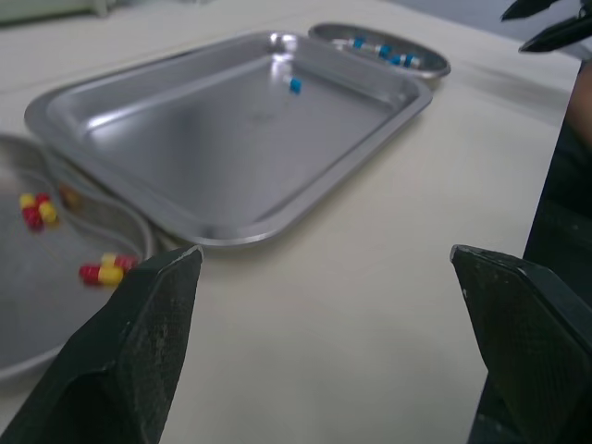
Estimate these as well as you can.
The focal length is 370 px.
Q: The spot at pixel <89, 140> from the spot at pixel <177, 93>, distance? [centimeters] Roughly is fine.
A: Best guess: 10 centimeters.
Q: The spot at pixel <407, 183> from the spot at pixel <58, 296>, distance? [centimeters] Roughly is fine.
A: Best guess: 22 centimeters.
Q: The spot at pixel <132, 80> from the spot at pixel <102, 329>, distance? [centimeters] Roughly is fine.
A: Best guess: 28 centimeters.
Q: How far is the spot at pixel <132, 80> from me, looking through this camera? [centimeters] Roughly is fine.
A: The camera is 28 centimeters from the spot at pixel <132, 80>.
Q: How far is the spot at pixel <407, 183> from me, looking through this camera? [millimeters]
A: It's 259 millimeters away.
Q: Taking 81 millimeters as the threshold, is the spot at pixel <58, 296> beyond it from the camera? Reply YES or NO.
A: YES
